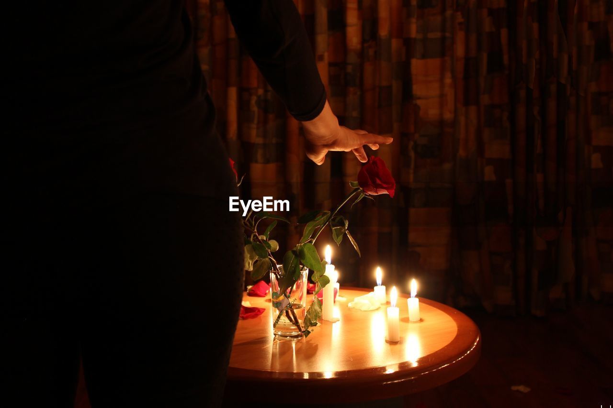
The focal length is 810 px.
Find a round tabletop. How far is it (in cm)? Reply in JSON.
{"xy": [353, 353], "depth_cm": 132.0}
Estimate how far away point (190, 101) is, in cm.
82.8
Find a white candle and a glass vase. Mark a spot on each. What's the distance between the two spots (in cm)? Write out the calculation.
White candle: at (328, 287), depth ≈ 152.5 cm
Glass vase: at (289, 307), depth ≈ 137.8 cm
Difference across the image ≈ 7.4 cm
Depth difference = 152.5 - 137.8 = 14.7 cm
Total distance = sqrt(difference across the image^2 + depth difference^2) = sqrt(7.4^2 + 14.7^2) = 16.5 cm
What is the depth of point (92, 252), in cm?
79.2
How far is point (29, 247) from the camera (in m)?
0.791
